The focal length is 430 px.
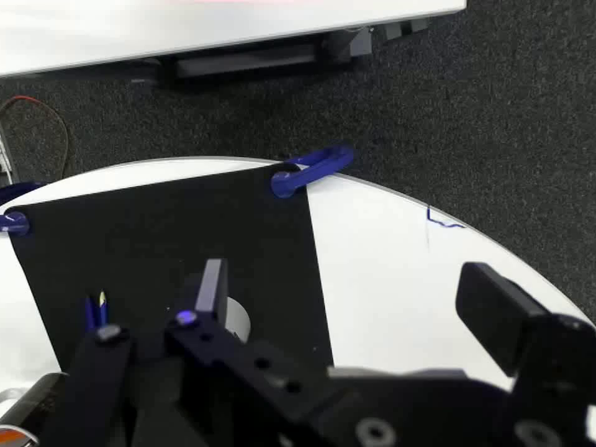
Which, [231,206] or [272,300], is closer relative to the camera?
[231,206]

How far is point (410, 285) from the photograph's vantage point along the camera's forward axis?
0.490m

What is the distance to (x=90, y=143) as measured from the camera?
3.916ft

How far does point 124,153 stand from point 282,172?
0.906m

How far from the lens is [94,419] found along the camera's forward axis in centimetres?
7.6

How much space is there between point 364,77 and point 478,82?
27.4 centimetres

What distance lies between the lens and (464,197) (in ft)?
3.867

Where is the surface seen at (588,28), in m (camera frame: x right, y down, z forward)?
(0.661, -0.446, 1.042)

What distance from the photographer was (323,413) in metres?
0.077

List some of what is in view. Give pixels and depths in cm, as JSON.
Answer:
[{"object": "dark mug", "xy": [30, 403], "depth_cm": 50.1}]

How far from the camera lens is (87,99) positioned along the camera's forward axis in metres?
1.154

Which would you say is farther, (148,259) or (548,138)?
(548,138)

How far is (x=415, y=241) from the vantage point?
474 mm

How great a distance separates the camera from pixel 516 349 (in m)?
0.133

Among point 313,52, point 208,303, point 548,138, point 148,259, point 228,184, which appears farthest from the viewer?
point 548,138

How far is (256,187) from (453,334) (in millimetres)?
280

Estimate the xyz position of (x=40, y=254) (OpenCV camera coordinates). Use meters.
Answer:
(-0.321, 0.038, 0.501)

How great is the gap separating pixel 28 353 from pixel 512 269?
0.615 meters
